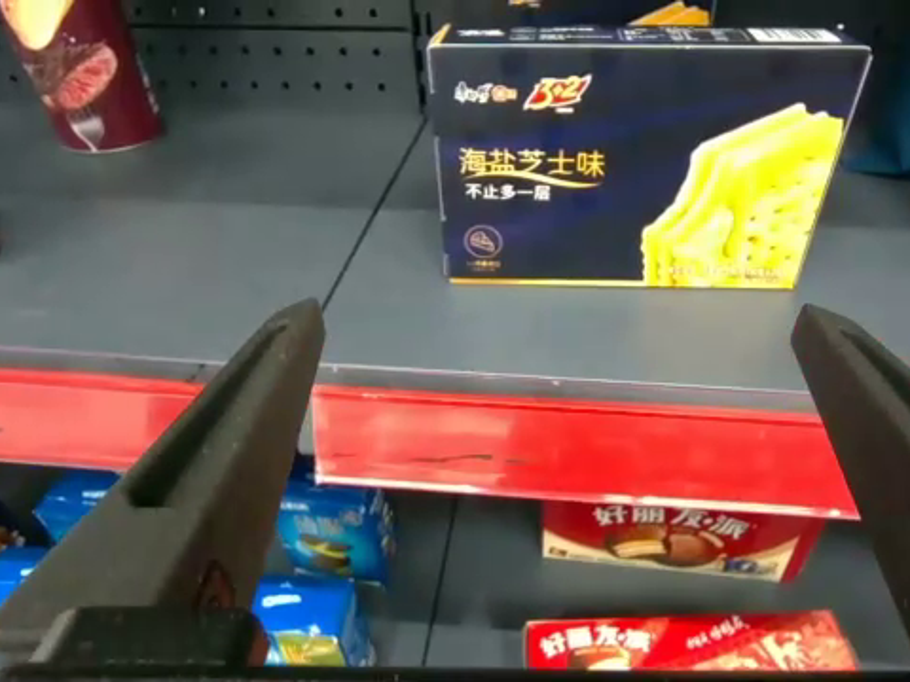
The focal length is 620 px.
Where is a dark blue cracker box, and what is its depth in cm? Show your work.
Position in the image: (643, 156)
Endpoints: (434, 142), (840, 152)
Span in pixels = sqrt((840 - 434)^2 + (152 - 142)^2) = 406 px
Physical span: about 17.2 cm
Distance from the camera = focal length * physical span / span in pixels = 620 * 17.2 / 406 = 26.3 cm
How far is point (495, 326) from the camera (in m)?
0.284
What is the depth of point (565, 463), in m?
0.254
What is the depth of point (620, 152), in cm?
26.9
